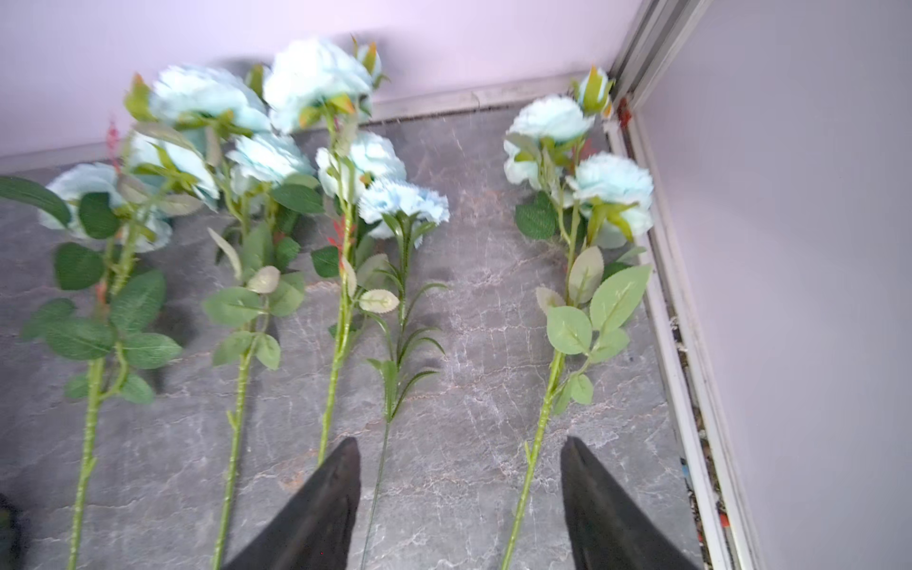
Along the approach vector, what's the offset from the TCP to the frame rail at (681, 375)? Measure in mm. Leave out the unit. 152
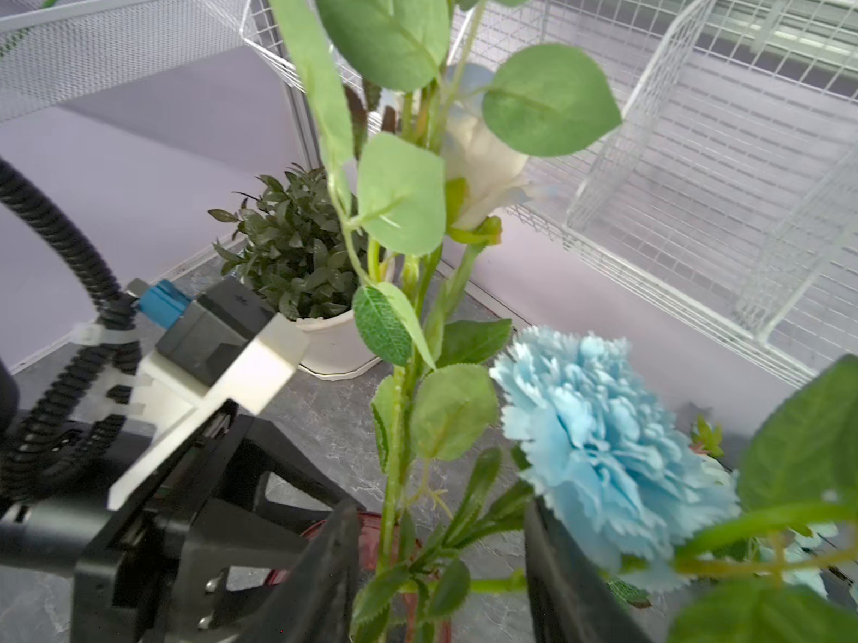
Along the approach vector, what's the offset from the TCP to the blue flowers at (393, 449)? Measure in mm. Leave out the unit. 58
